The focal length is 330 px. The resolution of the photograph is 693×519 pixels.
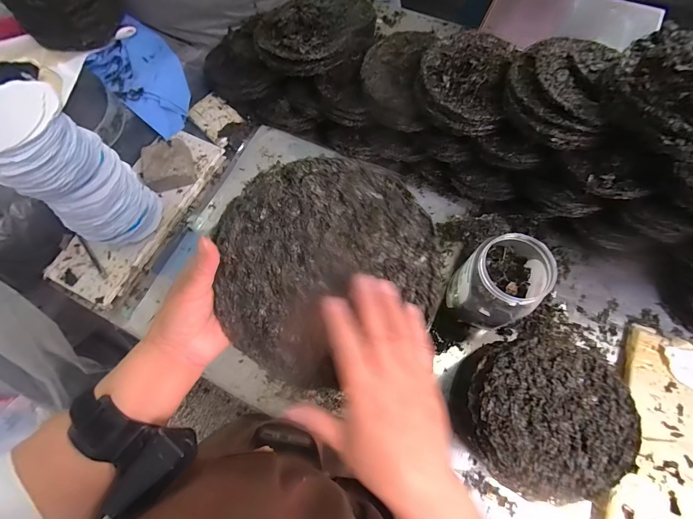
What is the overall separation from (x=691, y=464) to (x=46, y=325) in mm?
1256

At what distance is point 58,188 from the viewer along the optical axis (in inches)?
20.75

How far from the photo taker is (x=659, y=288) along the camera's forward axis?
2.146ft

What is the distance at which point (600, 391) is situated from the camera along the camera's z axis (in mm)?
465

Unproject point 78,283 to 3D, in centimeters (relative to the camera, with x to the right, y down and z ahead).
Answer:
(-56.7, 5.2, 70.5)

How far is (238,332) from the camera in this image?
28.1cm

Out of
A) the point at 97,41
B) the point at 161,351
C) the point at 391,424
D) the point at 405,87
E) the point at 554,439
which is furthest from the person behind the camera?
the point at 97,41

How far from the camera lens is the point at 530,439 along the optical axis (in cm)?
45.3

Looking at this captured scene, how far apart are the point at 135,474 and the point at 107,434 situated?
0.038 meters

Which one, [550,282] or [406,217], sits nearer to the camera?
[406,217]

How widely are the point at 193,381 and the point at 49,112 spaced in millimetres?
478

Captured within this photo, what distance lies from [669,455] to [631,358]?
6.30 inches

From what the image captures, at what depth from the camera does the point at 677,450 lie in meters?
0.567

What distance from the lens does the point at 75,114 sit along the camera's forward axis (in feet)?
2.312

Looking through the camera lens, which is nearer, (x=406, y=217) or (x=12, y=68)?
(x=406, y=217)

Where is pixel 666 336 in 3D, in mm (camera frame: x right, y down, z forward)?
(616, 149, 641)

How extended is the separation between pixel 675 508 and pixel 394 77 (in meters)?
0.881

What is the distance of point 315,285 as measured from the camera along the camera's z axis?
291 mm

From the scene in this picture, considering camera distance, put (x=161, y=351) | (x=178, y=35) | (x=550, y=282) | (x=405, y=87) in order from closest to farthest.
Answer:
(x=161, y=351)
(x=550, y=282)
(x=405, y=87)
(x=178, y=35)

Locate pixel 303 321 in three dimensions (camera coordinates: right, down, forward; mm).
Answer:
(-37, 54, 292)

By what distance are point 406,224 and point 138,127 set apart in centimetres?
79.8

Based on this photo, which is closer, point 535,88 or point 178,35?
point 535,88

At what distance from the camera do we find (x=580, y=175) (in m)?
0.540
